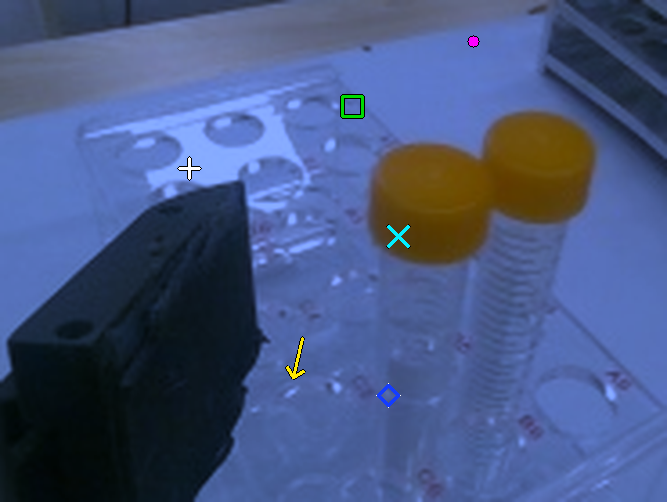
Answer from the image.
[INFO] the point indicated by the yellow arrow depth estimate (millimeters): 166
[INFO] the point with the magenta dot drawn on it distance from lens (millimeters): 410
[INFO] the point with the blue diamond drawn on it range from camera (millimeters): 162
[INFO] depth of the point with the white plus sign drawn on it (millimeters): 217
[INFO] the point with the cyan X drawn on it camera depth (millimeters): 129
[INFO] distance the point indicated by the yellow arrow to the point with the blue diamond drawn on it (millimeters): 20
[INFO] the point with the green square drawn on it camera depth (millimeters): 238
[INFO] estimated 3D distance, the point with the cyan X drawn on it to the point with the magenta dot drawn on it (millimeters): 308
